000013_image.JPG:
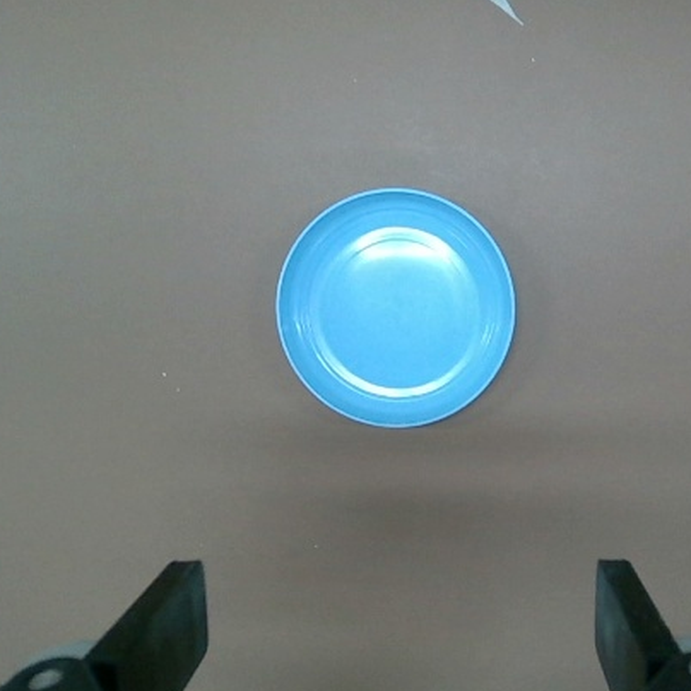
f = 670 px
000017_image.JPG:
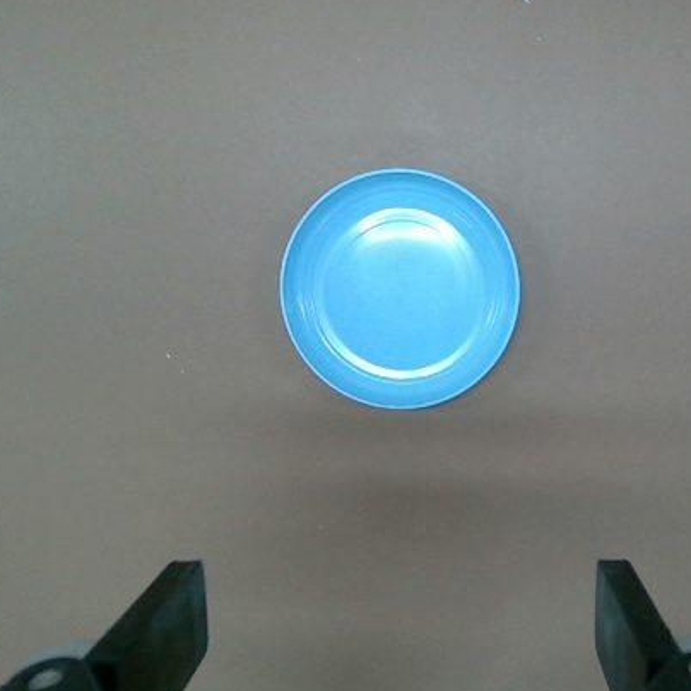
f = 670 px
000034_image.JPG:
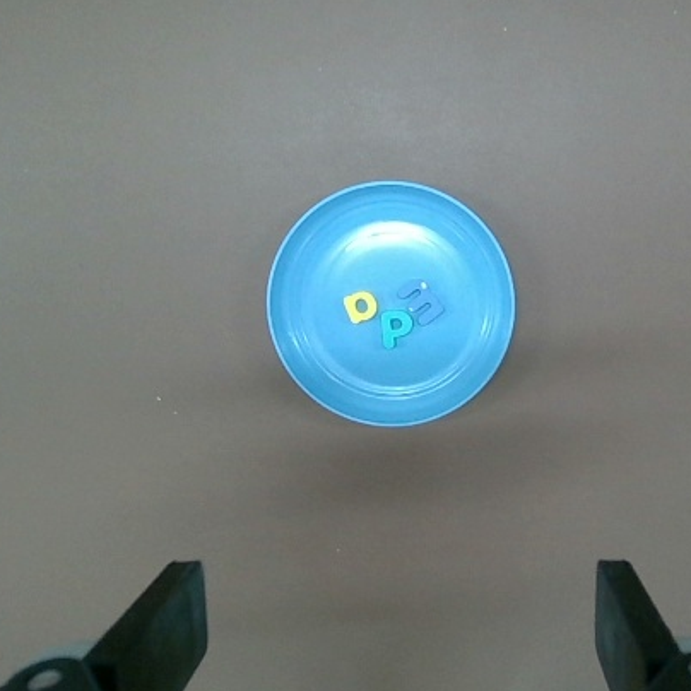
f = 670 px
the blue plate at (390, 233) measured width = 19.9 centimetres
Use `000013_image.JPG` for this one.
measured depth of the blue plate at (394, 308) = 56.6 centimetres
